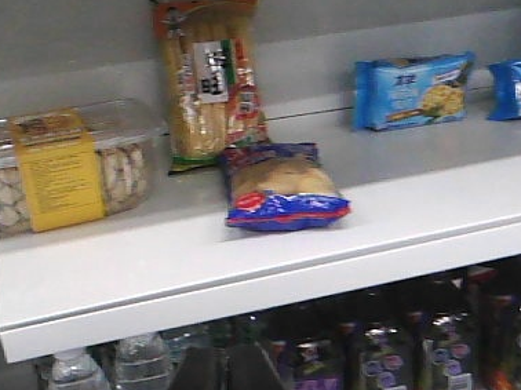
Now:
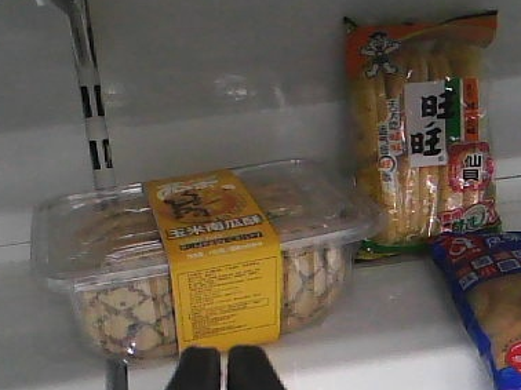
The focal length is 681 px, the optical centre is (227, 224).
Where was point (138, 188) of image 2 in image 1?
[3, 121]
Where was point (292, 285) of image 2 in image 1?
[109, 176]
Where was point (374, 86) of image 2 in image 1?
[172, 45]
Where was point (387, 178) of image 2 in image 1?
[186, 111]
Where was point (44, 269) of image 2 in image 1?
out of view
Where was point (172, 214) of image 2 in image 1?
[22, 130]
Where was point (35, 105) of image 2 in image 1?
out of view
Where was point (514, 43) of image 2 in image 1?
[278, 16]
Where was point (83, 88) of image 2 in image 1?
out of view
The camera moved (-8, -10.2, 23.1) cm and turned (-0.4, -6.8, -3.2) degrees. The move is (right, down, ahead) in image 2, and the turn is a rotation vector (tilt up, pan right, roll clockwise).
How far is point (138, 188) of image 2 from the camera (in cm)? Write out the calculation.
In image 1: (3, 121)
Lens distortion: small
Without the rotation = (3, 121) rotated by (0.4, 6.8, 3.2) degrees = (95, 110)
Parallax in y = 110 - 188 = -78 px
Pixels from centre = 110 - 224 = -114 px
Depth = (focal length * move down - pixels from centre * move ahead) / parallax = (681 * (-10.2) - (-114) * 23.1) / (-78) = (-6946.2 - (-2633.4)) / (-78) = -4312.8 / (-78) = 55.3 cm
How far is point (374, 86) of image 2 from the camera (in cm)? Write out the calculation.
In image 1: (172, 45)
Lens distortion: small
Without the rotation = (172, 45) rotated by (0.4, 6.8, 3.2) degrees = (263, 40)
Parallax in x = 263 - 374 = -111 px
Pixels from centre = 263 - 227 = 36 px
Depth = (focal length * move right - pixels from centre * move ahead) / parallax = (681 * (-8) - 36 * 23.1) / (-111) = (-5448 - 831.6) / (-111) = -6279.6 / (-111) = 56.6 cm
